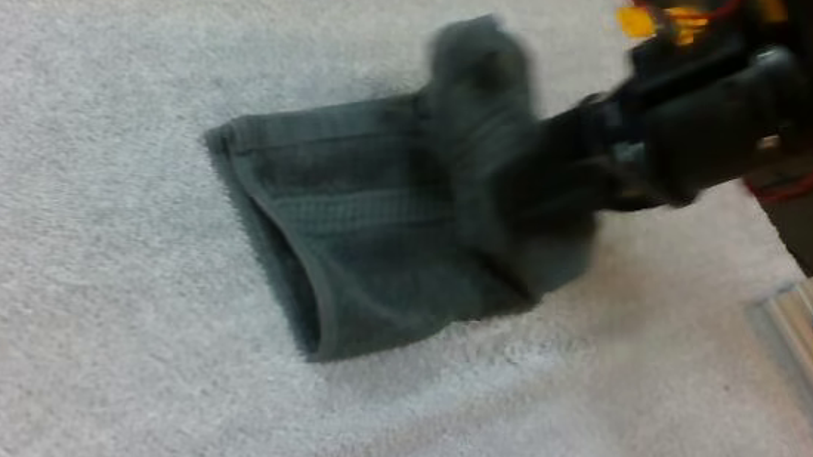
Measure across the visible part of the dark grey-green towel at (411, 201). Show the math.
Actual size ≈ 13.0 cm
Edges: (265, 264), (533, 149)
Size in pixels = sqrt((533 - 265)^2 + (264 - 149)^2) = 292 px
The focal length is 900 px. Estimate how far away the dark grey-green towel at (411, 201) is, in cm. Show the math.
Distance from the camera = focal length * actual size / size in pixels = 900 * 13.0 / 292 = 40.1 cm
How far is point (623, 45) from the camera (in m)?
0.659
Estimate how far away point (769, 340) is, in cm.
58.0
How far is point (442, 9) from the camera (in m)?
0.555
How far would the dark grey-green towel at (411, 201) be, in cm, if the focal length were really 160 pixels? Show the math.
Distance from the camera = focal length * actual size / size in pixels = 160 * 13.0 / 292 = 7.1 cm
